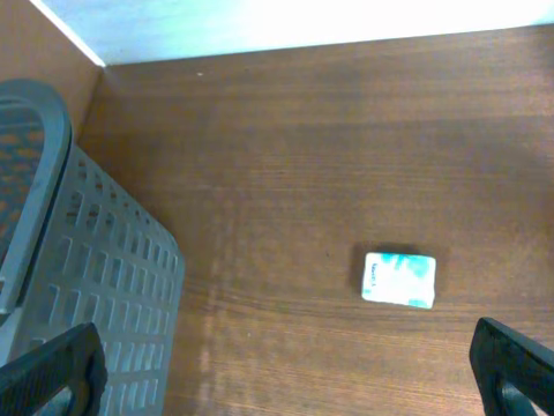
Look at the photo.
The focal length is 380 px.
> How far is the spot at x=454, y=378 from me, looking through this camera (cm)? Round it.
38 centimeters.
> If you measured straight from the spot at x=263, y=247 to the spot at x=454, y=378 with a ruler, what would you get (cm)? Round it.
27 centimeters.
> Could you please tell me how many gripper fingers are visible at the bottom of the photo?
Two
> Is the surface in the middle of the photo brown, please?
Yes, it is.
> Give the range difference of the spot at x=204, y=158 relative to the spot at x=107, y=184. [cm] Round it.
25 centimeters.
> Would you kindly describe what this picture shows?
A small white and turquoise rectangular object lies on a brown wood-grain surface, with a grey slatted plastic basket on the left and two dark gripper fingers at the bottom corners.
> Hey, which is nearer the camera, the spot at x=66, y=340 or the grey plastic basket at x=23, y=231?
The spot at x=66, y=340.
